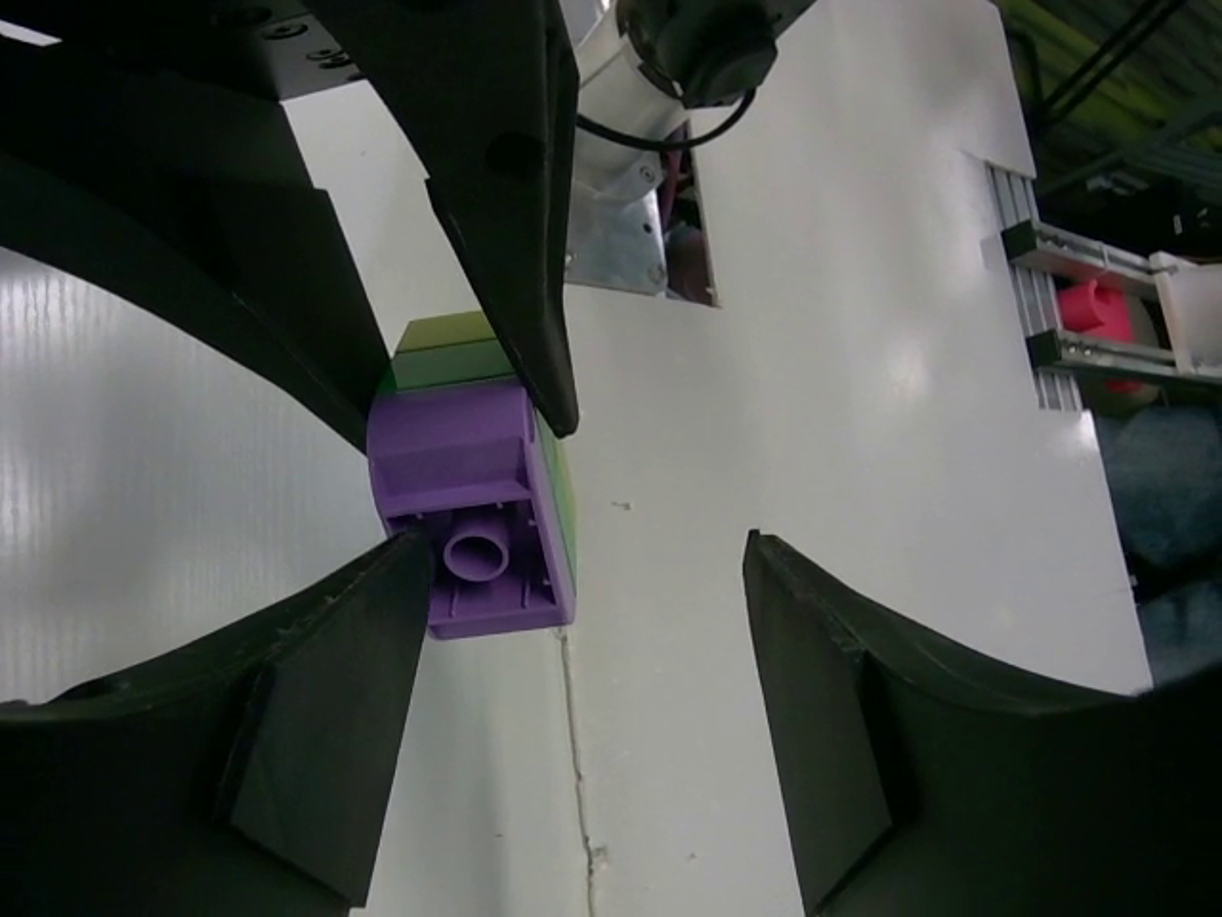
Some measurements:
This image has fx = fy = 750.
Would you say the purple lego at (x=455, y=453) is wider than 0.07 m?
No.
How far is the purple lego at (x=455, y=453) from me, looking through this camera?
14.4 cm.
